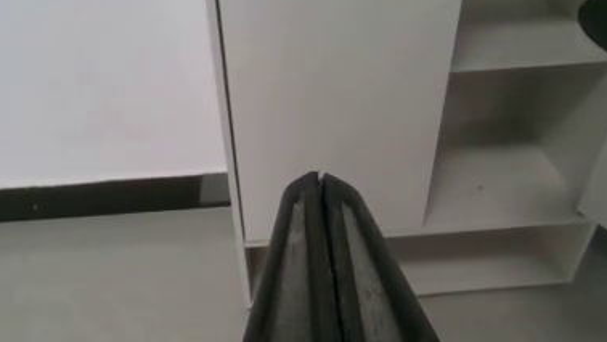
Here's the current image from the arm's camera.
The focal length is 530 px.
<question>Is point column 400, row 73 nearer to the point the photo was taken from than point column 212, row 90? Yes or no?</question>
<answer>yes</answer>
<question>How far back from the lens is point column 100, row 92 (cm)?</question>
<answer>about 64.0 centimetres</answer>
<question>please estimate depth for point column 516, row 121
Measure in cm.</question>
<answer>about 69.7 centimetres</answer>
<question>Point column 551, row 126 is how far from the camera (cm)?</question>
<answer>about 62.6 centimetres</answer>
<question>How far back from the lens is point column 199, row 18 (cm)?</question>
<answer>about 61.2 centimetres</answer>
